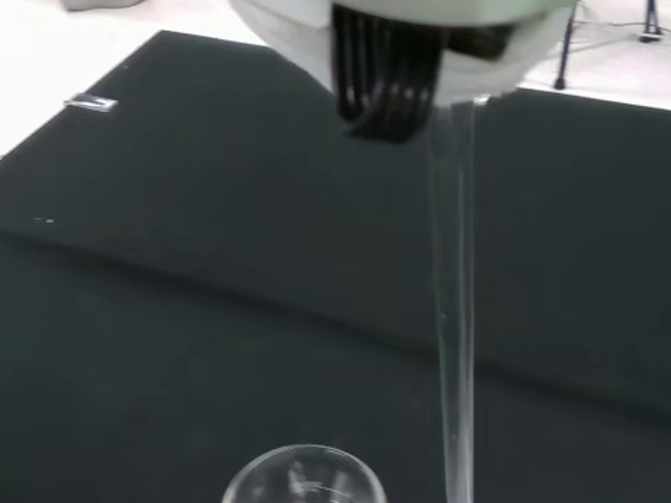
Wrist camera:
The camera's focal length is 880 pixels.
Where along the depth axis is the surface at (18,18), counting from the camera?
~268.3 cm

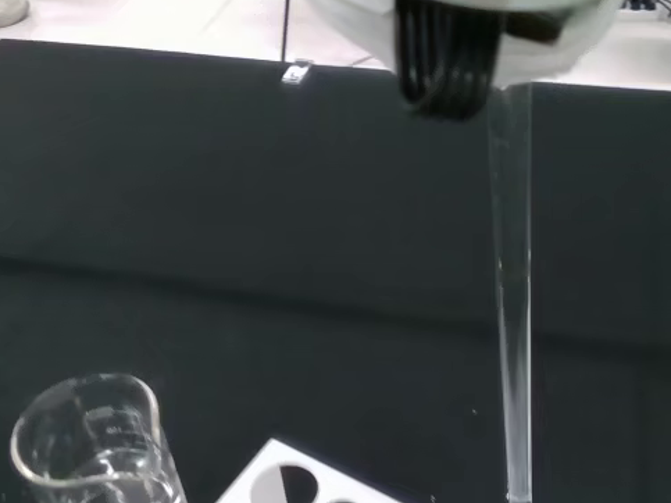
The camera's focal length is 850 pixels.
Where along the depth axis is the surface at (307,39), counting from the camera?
~238.3 cm

